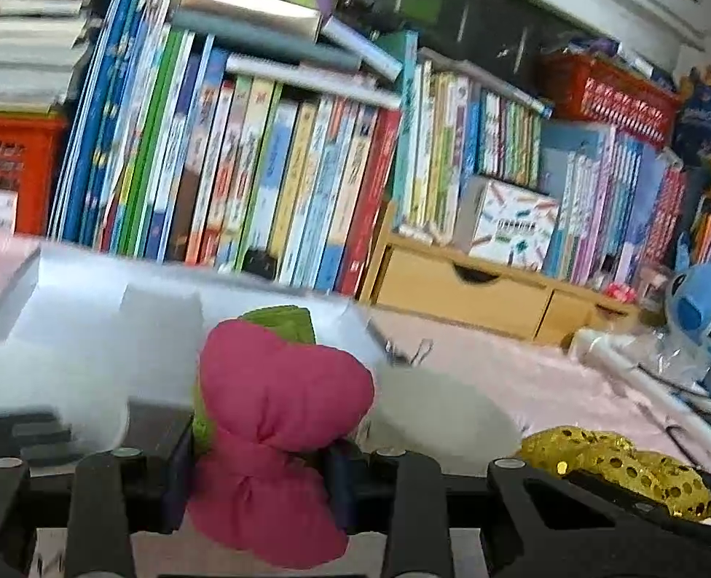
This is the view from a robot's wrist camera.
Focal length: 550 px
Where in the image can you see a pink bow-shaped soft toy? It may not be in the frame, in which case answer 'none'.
x=277, y=421
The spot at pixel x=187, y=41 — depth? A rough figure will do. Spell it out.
fifty-one centimetres
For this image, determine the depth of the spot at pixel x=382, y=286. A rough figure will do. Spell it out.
sixty-three centimetres
